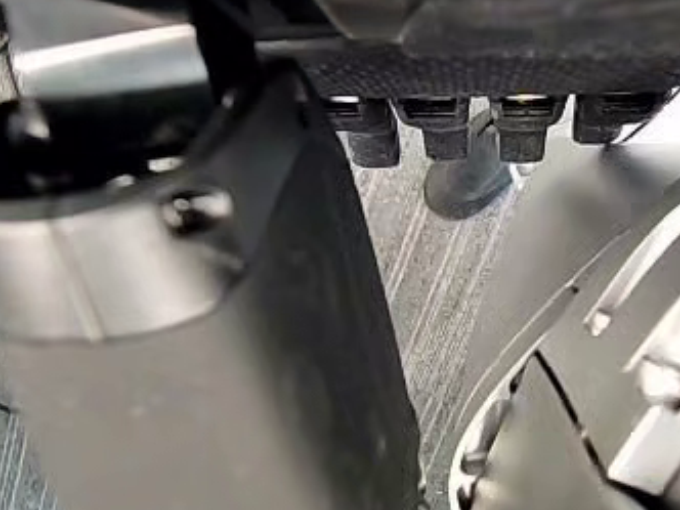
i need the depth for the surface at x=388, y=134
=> 0.133 m.
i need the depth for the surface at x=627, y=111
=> 0.120 m.
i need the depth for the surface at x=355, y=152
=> 0.142 m.
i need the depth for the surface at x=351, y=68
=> 0.083 m.
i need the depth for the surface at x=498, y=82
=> 0.099 m.
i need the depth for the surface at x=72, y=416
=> 0.049 m.
